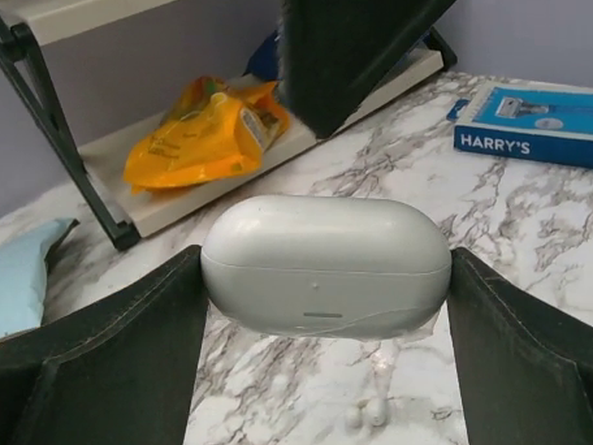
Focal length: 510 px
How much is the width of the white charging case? 3.6 cm.
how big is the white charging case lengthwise 6.4 cm.
